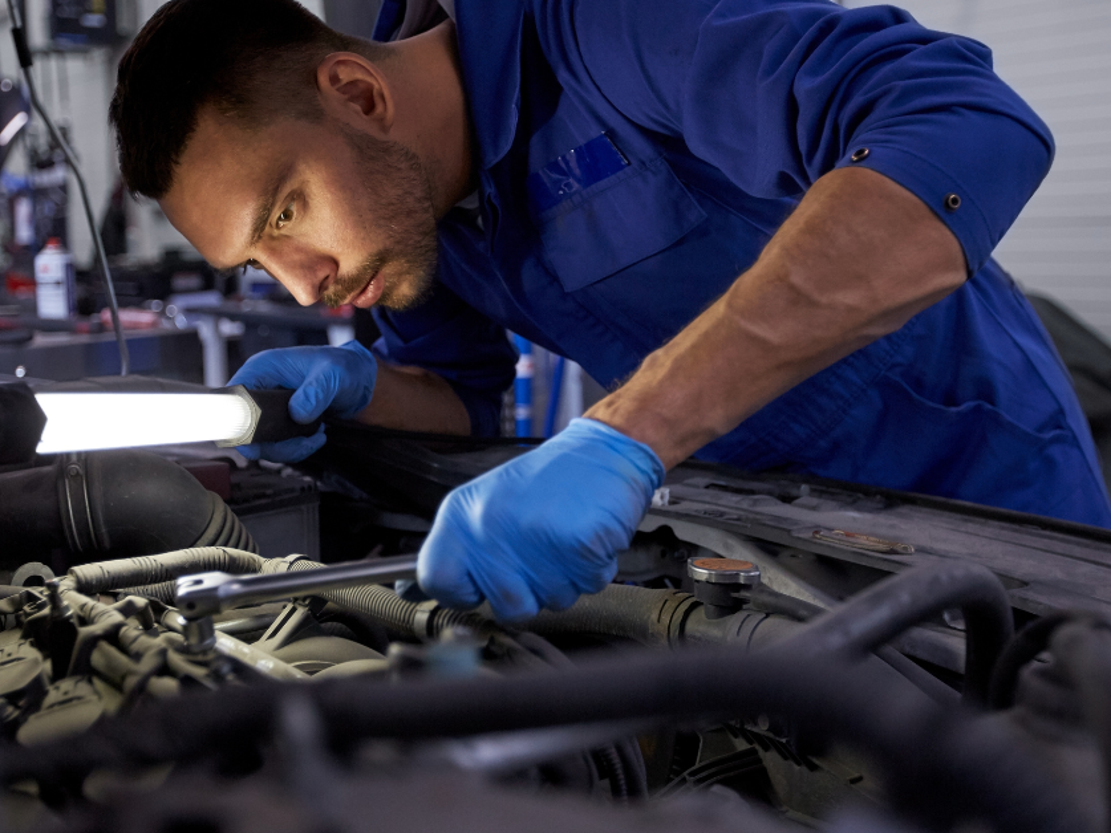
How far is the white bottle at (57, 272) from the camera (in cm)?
312.5
